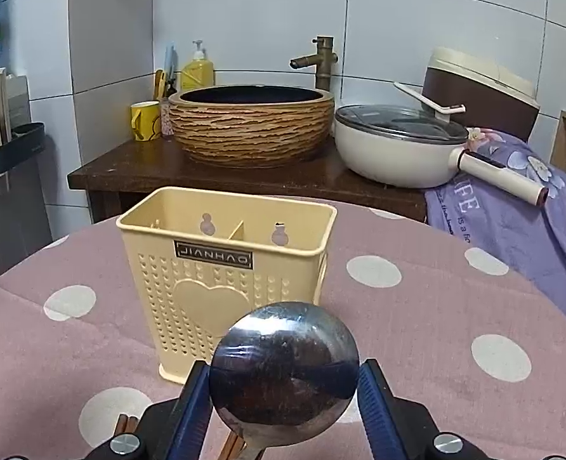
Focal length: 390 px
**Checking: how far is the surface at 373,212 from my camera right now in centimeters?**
64.3

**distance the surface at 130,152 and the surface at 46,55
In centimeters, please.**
35.1

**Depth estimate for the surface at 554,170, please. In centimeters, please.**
64.6

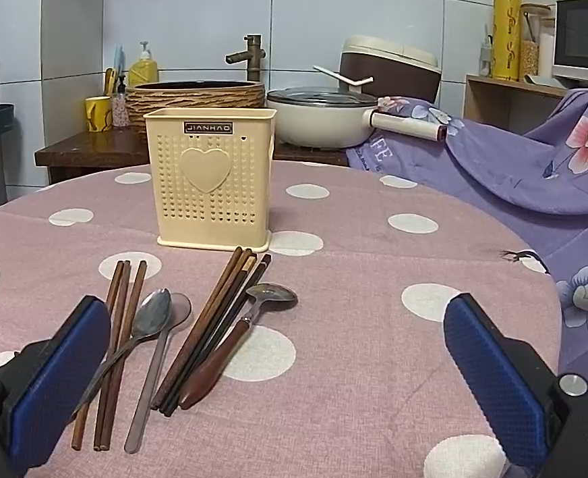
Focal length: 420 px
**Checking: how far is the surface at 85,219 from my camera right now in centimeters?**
53.6

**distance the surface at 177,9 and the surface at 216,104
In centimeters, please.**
54.9

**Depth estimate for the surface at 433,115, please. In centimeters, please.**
89.7

